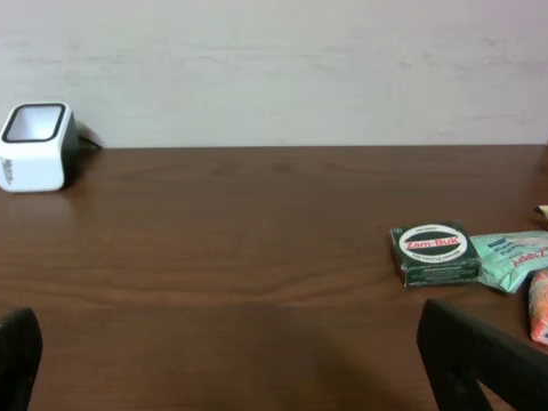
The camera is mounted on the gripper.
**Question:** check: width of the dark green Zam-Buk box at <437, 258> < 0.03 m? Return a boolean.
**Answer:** false

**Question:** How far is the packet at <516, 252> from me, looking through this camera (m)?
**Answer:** about 0.338 m

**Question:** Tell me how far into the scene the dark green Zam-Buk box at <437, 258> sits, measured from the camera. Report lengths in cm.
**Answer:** about 33.2 cm

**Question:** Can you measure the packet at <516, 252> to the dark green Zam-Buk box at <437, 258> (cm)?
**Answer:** about 7.7 cm

